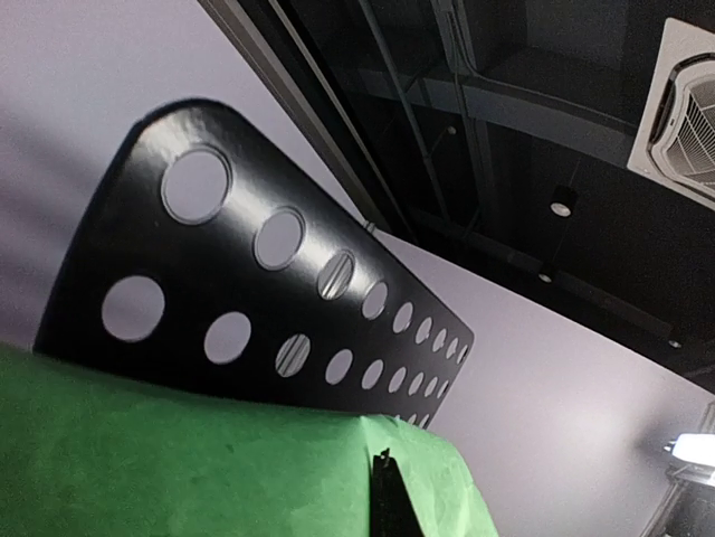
The z-distance from the camera to the spot at (532, 274) is 3.5 m.
The spot at (426, 224) has a depth from the camera of 3.9 m.
The distance between the lens and the spot at (528, 216) is 3.2 m.
